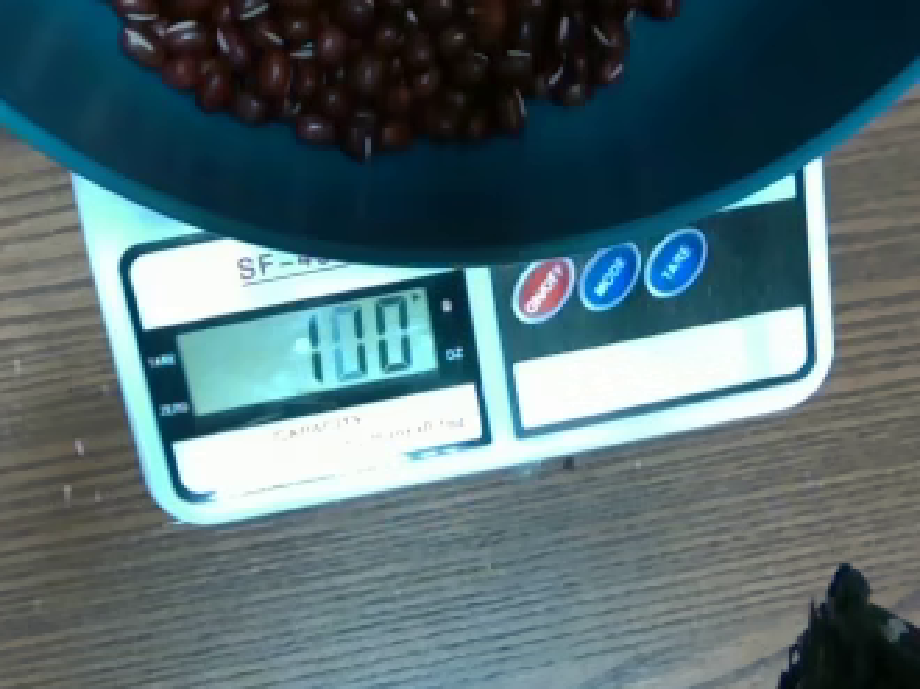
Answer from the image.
how much further does the gripper need to advance to be level with the scale at <333, 383>
a) 0.16 meters
b) 0.09 meters
b
Relative to where the hand is now, is the scale at <333, 383> left or right?
a) right
b) left
b
